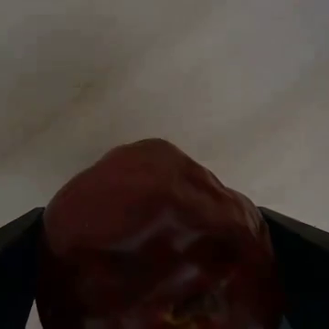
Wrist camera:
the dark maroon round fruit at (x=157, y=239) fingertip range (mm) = 43
